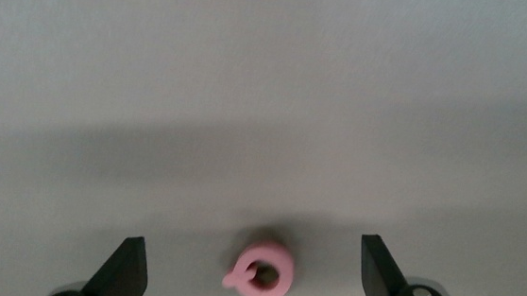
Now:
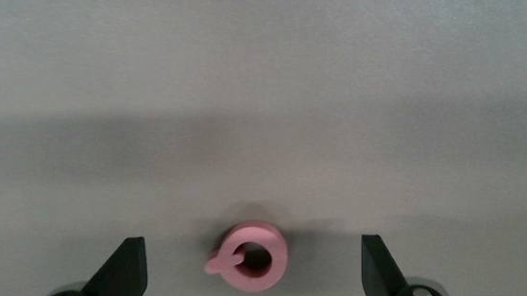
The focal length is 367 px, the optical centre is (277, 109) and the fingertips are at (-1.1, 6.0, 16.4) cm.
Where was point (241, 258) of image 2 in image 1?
[254, 273]
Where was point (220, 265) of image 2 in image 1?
[235, 279]
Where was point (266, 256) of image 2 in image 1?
[276, 271]
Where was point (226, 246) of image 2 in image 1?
[240, 262]
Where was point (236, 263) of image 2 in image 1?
[249, 278]
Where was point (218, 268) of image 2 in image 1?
[234, 282]
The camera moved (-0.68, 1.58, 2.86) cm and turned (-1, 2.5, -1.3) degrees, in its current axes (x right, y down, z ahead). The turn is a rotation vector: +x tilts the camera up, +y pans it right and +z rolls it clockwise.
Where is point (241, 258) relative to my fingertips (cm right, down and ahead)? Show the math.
Match in image 1: (254, 273)
Lens distortion: small
Corrected for the turn = (254, 273) rotated by (1, -2.5, 1.3) degrees = (234, 265)
Shift in x = 234 - 241 = -7 px, too small to triangulate
Estimated depth ≈ 17.3 cm
Right of the camera = (x - centre x) × depth / focal length = (241 - 277) × 17.3 / 367 = -1.7 cm
Down from the camera = (y - centre y) × depth / focal length = (258 - 109) × 17.3 / 367 = 7.0 cm
From the fingertips = (right, down, depth) - fingertips = (-1.7, 7.0, 17.3) - (-1.1, 6.0, 16.4) = (-0.6, 1.0, 0.9) cm
Between the fingers? maybe
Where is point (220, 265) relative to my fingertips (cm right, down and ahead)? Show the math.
Match in image 1: (235, 279)
Lens distortion: small
Corrected for the turn = (235, 279) rotated by (1, -2.5, 1.3) degrees = (215, 271)
Shift in y = 271 - 265 = 6 px, too small to triangulate
Estimated depth ≈ 17.3 cm
Right of the camera = (x - centre x) × depth / focal length = (220 - 277) × 17.3 / 367 = -2.7 cm
Down from the camera = (y - centre y) × depth / focal length = (265 - 109) × 17.3 / 367 = 7.4 cm
From the fingertips = (right, down, depth) - fingertips = (-2.7, 7.4, 17.3) - (-1.1, 6.0, 16.4) = (-1.6, 1.4, 0.9) cm
Between the fingers? maybe
